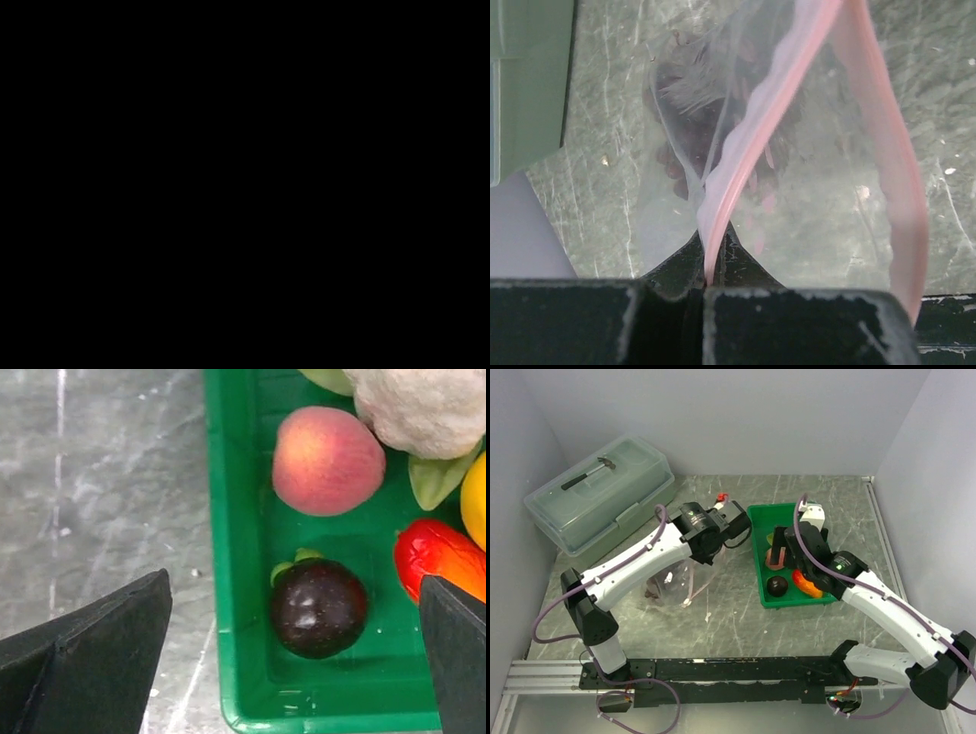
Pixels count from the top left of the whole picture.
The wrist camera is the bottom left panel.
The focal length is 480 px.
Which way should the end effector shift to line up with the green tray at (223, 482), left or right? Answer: Left!
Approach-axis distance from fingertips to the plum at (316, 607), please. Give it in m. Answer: Roughly 0.064 m ahead of the tips.
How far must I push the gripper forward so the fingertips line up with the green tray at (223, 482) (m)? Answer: 0.127 m ahead.
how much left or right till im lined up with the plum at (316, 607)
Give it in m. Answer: 0.007 m right, more or less.
